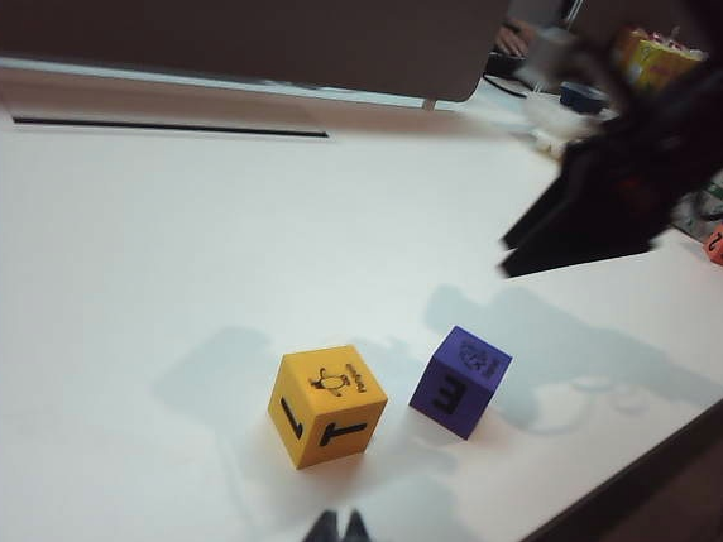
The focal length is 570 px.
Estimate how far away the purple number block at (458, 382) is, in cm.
42.8
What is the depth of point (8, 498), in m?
0.28
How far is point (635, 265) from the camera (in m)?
0.81
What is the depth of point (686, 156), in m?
0.32
